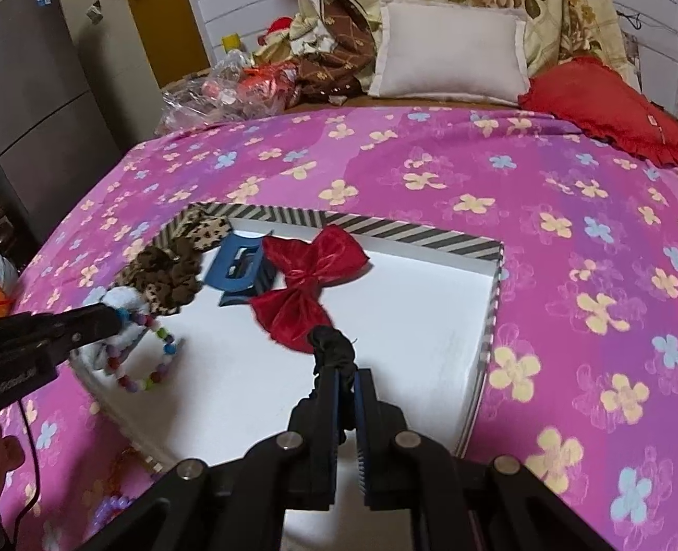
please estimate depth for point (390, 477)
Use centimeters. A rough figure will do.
6 cm

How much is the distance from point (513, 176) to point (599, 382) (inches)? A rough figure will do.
10 in

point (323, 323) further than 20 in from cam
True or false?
False

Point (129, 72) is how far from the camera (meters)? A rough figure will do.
1.09 m

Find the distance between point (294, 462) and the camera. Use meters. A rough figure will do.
0.07 m

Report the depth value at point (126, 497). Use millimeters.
149 mm

